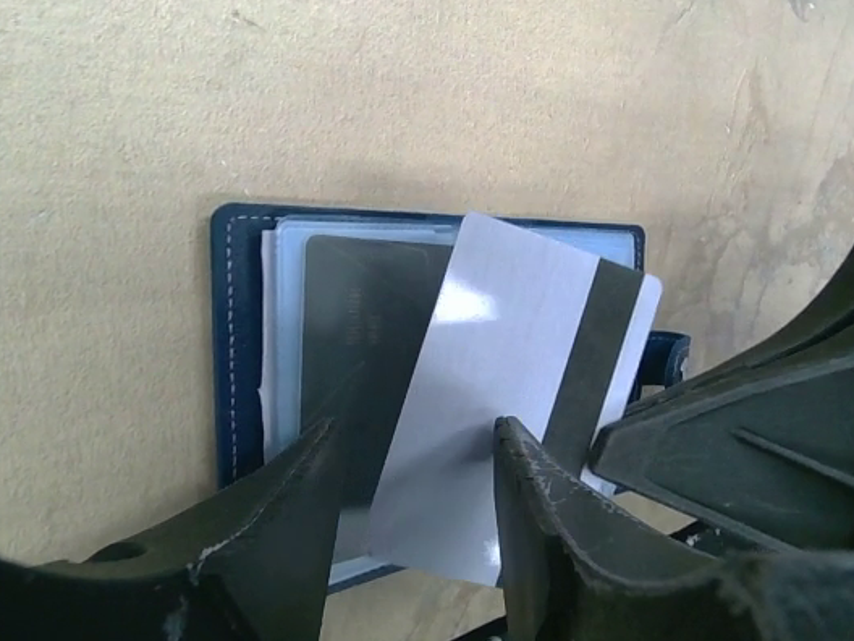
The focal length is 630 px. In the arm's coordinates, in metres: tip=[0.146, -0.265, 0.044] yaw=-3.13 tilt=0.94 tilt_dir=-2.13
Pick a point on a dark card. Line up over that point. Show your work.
Dark card: pixel (356, 339)
Where the gripper would land: (414, 430)
Offset right in the image ≈ -0.003 m
Offset up in the image ≈ 0.020 m
Image right, in the arm's axes = (cos(yaw), sin(yaw)) = (cos(-3.13), sin(-3.13)) = (-1.000, -0.012)
Image up, in the arm's axes = (-sin(yaw), cos(yaw)) = (0.012, -1.000)
Move = offset right × image right + offset up × image up = -0.003 × (-1.000, -0.012) + 0.020 × (0.012, -1.000) = (0.003, -0.020) m
Target = tip + move = (0.146, -0.265) + (0.003, -0.020) = (0.149, -0.285) m
Distance to move = √(0.003² + (-0.020)²) = 0.02022 m
Lined up to begin with (within 0.02 m)? 0.02022 ≥ 0.02, so no
